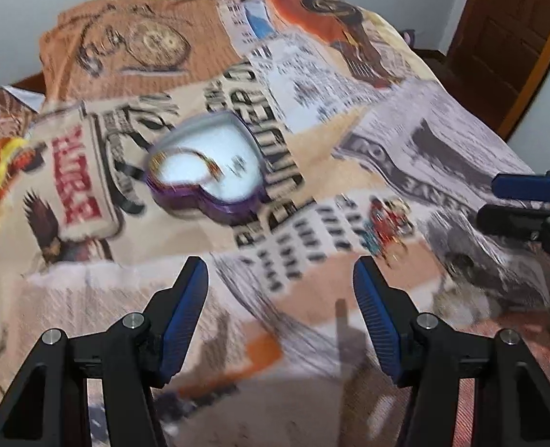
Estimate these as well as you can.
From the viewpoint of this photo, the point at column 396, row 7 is 53.6 inches away.
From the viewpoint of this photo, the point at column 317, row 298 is 6.7 inches away.
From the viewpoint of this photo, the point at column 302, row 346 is 6.0 inches away.
